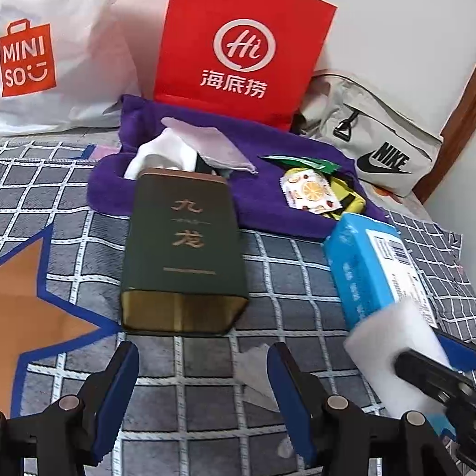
Q1. The dark green tin width (meters)?
A1. 0.075

Q2. Of the red paper bag near <239, 51> and the white MINISO bag near <42, 60>, which has the smaller depth?
A2. white MINISO bag

Q3. Can you tell how far the crumpled white wrapper is from the camera (meters)?
A3. 0.207

Q4. I need to know which of the grey Nike bag near <376, 151> and the dark green tin is farther from the camera.
A4. grey Nike bag

